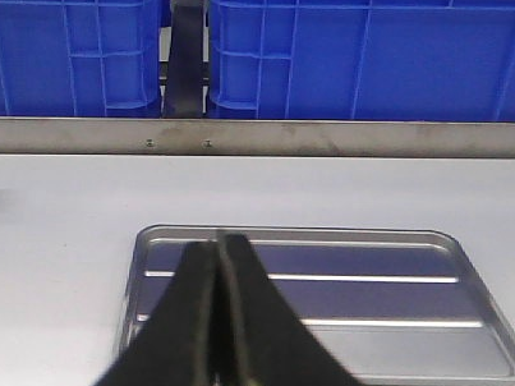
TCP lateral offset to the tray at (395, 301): Right by 5 inches.
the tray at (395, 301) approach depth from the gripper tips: 10 inches.
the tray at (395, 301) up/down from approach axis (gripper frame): Down by 7 inches.
